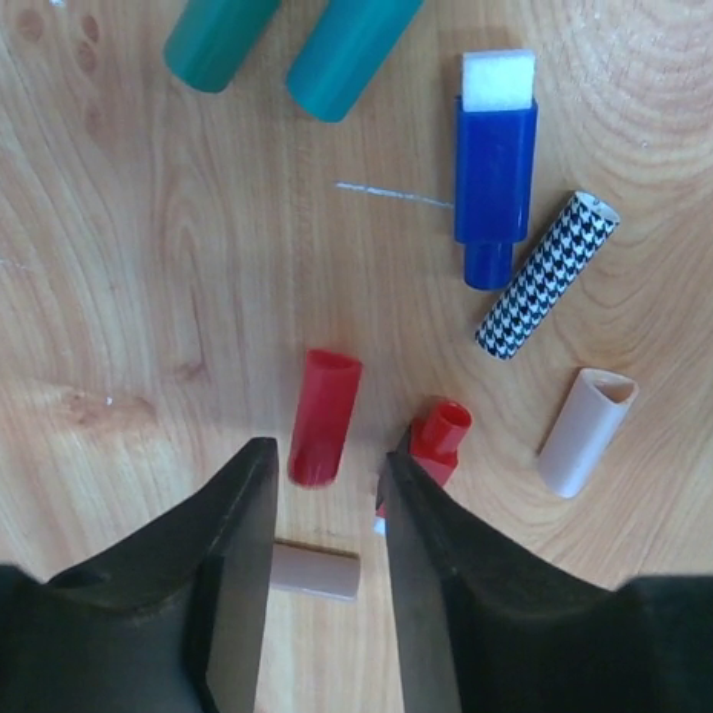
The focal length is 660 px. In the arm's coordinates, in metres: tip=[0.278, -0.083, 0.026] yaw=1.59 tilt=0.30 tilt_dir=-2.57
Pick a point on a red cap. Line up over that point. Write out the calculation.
Red cap: at (330, 384)
Going straight down, the gripper lands at: (332, 436)
Gap right in the image ≈ -0.002 m
Gap up in the image ≈ 0.013 m
Image right, in the arm's axes = (cos(yaw), sin(yaw)) = (cos(1.59), sin(1.59)) = (-0.019, 1.000)
Image up, in the arm's axes = (-sin(yaw), cos(yaw)) = (-1.000, -0.019)
Move = gap right * image right + gap up * image up = -0.002 * (-0.019, 1.000) + 0.013 * (-1.000, -0.019) = (-0.013, -0.002) m
New position = tip + move = (0.278, -0.083) + (-0.013, -0.002) = (0.265, -0.085) m
Length of the move = sqrt((-0.013)^2 + (-0.002)^2) = 0.013 m
Already lined up (within 0.02 m)? 0.013 < 0.02, so yes
